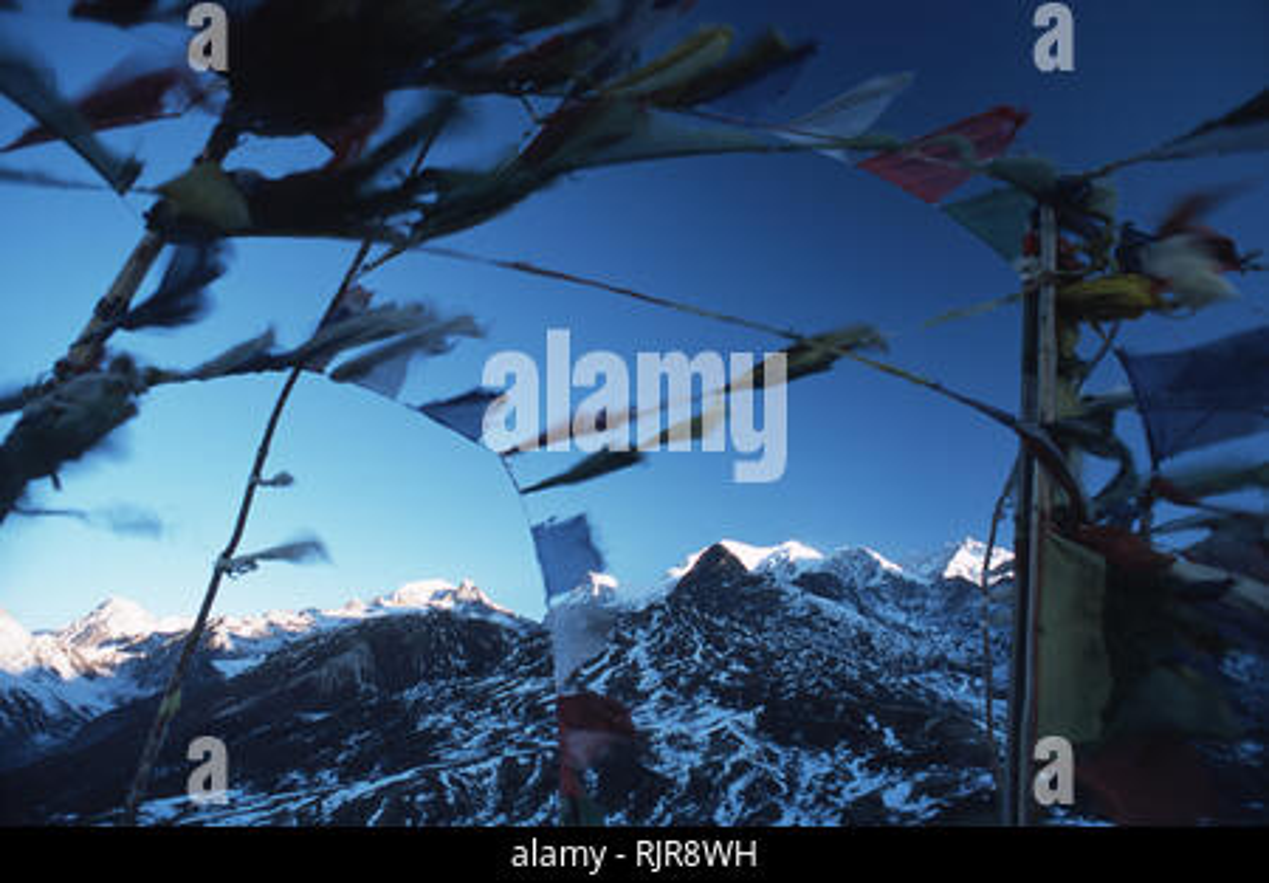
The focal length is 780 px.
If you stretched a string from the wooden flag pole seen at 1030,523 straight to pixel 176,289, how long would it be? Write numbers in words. One hundred sixty-nine centimetres.
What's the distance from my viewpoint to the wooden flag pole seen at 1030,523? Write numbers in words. One hundred forty-three centimetres.
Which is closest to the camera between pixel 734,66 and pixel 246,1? Pixel 246,1.
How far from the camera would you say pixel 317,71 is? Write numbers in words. One hundred thirty-nine centimetres.
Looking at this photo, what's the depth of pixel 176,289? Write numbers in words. One hundred fifty-three centimetres.
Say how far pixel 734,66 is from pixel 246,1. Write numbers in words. Eighty-nine centimetres.
